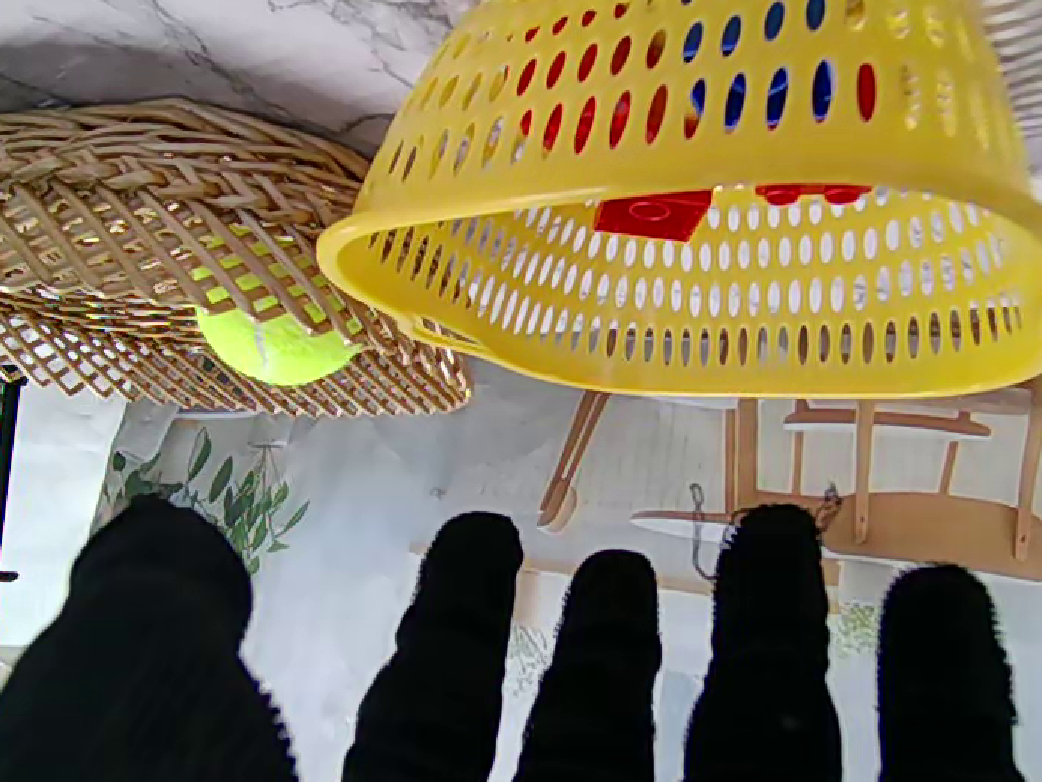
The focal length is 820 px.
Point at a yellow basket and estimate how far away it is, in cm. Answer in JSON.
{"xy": [717, 68], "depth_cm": 13.9}
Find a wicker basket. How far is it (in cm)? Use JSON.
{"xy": [29, 245], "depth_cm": 24.4}
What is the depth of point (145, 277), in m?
0.245
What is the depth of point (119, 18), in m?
0.225
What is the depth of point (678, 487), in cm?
72.9
